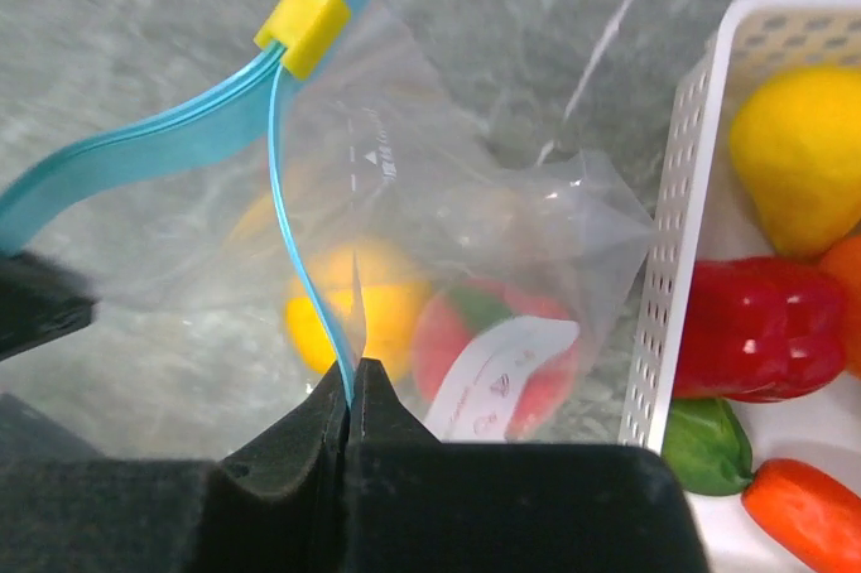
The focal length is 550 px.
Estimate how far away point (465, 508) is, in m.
0.032
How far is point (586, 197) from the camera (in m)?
0.296
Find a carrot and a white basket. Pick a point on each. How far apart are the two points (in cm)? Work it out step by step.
Carrot: at (841, 535), depth ~ 24.6 cm
White basket: at (837, 428), depth ~ 28.4 cm
Offset in the image plane ~ 5.0 cm
Depth offset = 28.4 - 24.6 = 3.8 cm
Total distance = sqrt(offset in the image plane**2 + depth offset**2) = sqrt(5.0**2 + 3.8**2) = 6.3 cm
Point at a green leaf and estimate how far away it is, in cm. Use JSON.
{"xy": [707, 454], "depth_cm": 27.9}
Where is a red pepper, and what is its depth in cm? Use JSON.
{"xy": [763, 354], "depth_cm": 21.2}
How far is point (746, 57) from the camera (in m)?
0.241
